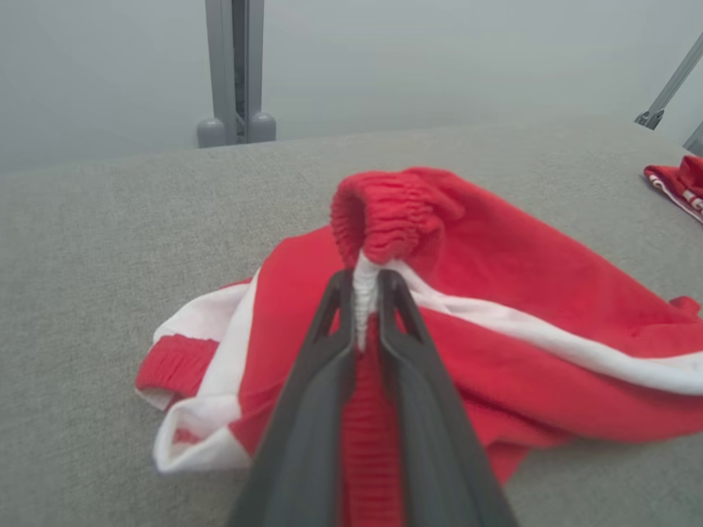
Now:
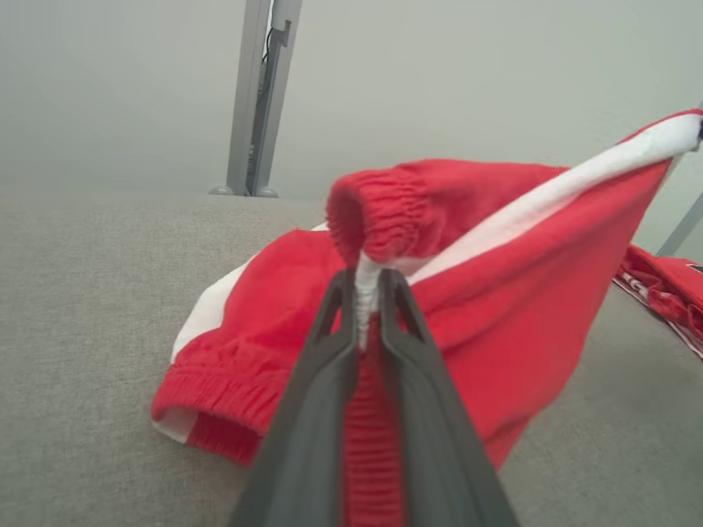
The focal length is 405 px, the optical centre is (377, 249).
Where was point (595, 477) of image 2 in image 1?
[685, 471]
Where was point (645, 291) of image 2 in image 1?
out of view
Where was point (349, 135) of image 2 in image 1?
[346, 36]
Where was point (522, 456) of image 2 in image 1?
[609, 464]
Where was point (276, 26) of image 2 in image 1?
out of view
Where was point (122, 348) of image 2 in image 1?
[142, 413]
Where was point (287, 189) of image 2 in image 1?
[283, 111]
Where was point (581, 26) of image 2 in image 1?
out of view
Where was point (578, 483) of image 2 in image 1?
[669, 483]
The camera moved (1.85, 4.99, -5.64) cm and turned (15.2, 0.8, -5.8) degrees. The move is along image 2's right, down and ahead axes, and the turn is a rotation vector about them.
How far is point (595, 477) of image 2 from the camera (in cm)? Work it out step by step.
Match in image 1: (685, 471)
Lens distortion: too large to triangulate
Depth by eye: about 21.6 cm
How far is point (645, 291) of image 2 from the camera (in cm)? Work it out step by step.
Match in image 1: out of view, so can't triangulate
Depth by eye: about 42.0 cm
